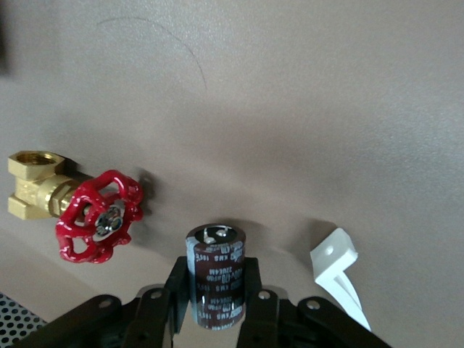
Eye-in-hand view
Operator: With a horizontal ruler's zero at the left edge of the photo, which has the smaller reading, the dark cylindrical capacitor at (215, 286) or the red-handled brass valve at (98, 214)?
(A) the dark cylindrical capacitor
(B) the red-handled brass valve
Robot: (B) the red-handled brass valve
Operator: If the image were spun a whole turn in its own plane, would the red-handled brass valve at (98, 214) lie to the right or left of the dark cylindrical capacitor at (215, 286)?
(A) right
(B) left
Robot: (B) left
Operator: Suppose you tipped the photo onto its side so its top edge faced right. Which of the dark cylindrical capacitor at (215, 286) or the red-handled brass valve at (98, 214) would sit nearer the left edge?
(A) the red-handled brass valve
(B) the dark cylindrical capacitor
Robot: (B) the dark cylindrical capacitor
